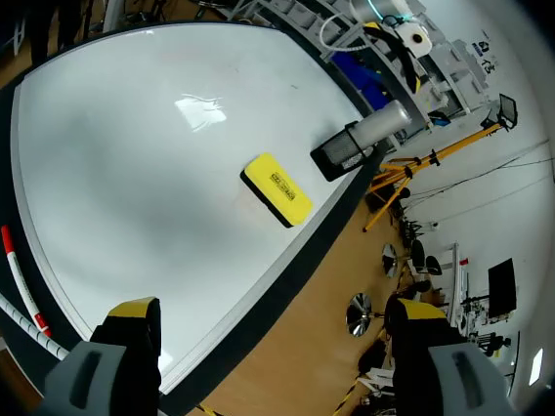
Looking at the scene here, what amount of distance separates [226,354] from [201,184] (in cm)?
21.5

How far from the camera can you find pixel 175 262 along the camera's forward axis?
20.1 cm

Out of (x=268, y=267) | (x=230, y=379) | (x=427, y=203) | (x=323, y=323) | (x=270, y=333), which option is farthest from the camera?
(x=427, y=203)

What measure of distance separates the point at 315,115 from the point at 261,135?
19.9 cm

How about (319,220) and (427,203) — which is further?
(427,203)

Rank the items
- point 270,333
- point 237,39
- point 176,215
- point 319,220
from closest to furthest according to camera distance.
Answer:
point 176,215, point 319,220, point 237,39, point 270,333

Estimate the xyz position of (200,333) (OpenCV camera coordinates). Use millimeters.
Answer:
(-86, 140, 188)

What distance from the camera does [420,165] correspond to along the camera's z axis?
4.936 feet

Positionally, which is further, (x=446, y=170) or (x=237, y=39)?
(x=446, y=170)

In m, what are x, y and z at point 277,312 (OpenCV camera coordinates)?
(0.001, 0.141, 0.251)

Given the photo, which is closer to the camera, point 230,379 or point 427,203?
point 230,379

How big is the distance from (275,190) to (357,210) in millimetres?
1715

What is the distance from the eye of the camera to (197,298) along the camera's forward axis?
202 mm

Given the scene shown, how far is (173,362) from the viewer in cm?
15.6

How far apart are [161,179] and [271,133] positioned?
8.18 inches

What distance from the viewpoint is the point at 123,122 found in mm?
204

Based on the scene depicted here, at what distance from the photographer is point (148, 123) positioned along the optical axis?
0.743ft

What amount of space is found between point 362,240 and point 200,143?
5.739 ft

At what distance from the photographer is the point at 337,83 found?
65.5 cm

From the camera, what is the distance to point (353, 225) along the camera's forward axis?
67.48 inches

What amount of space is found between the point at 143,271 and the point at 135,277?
12 mm

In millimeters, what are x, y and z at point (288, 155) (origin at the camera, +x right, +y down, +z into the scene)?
(20, -92, 356)

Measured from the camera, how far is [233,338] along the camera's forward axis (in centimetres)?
20.6
